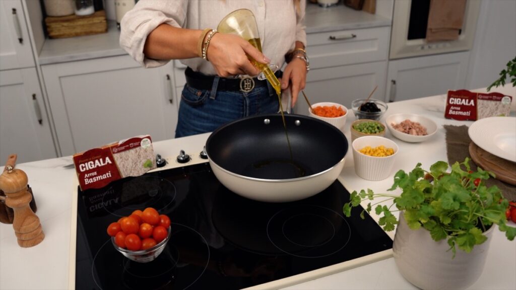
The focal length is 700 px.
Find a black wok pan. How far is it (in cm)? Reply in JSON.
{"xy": [273, 159], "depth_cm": 149.7}
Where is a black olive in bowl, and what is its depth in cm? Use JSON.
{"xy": [369, 109], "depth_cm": 166.7}
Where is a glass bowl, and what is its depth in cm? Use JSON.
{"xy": [144, 252], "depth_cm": 119.9}
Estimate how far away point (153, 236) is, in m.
1.219
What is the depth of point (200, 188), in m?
1.424
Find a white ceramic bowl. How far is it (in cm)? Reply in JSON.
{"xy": [412, 119], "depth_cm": 165.8}
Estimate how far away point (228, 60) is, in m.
1.396
